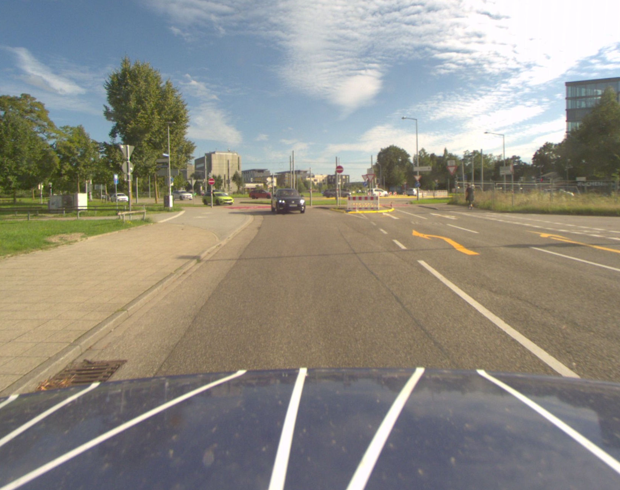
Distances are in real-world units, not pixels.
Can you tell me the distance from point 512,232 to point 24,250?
48.8ft

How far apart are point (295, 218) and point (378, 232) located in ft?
24.6

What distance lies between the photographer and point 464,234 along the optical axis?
39.7ft

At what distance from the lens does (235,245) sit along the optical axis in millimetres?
10788

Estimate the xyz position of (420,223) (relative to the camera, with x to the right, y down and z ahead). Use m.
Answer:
(5.03, -1.05, 15.92)

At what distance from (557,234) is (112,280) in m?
13.5

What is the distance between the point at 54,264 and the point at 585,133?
2318 inches

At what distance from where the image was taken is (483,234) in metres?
11.9

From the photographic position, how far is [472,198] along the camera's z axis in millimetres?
23847

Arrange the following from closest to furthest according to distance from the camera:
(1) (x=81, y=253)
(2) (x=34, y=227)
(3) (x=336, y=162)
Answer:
(1) (x=81, y=253) → (2) (x=34, y=227) → (3) (x=336, y=162)

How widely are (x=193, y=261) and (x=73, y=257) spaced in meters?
3.14

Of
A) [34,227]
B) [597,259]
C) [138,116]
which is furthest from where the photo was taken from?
[138,116]

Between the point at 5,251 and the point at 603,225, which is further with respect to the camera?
the point at 603,225

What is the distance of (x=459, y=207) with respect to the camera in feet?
85.1

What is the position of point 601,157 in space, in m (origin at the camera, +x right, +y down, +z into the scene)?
(37.12, -11.30, 43.61)

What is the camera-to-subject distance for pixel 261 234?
12955mm

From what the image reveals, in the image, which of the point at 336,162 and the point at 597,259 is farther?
the point at 336,162

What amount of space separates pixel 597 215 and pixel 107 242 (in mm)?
24183

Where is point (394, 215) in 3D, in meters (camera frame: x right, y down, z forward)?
(5.20, -1.94, 21.42)

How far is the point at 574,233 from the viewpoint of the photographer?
12486 millimetres

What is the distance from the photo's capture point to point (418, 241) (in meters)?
10.6

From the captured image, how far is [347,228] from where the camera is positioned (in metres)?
14.2
